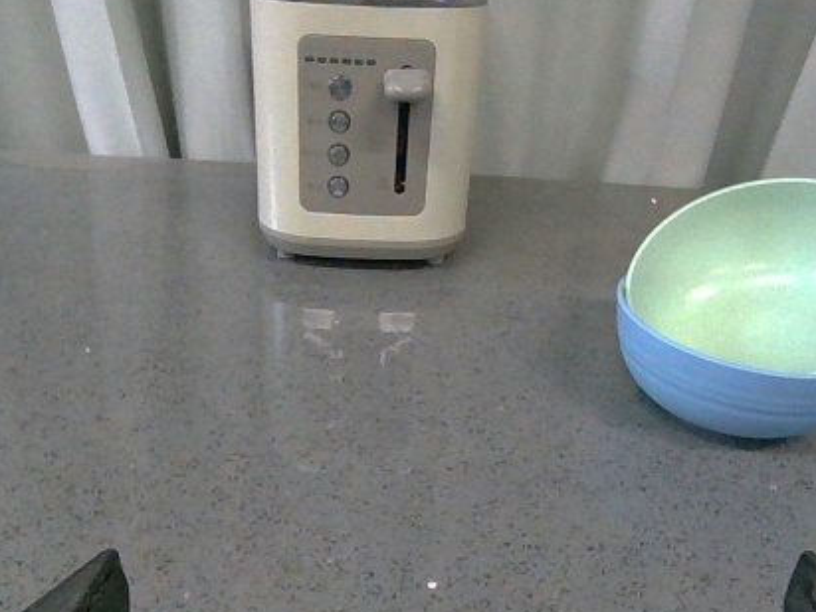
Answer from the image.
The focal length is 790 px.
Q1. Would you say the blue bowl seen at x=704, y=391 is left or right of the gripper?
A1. right

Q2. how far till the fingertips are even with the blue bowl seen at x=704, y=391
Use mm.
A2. ~261 mm

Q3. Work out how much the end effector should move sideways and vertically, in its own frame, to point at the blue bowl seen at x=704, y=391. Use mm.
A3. 152 mm right, 113 mm down

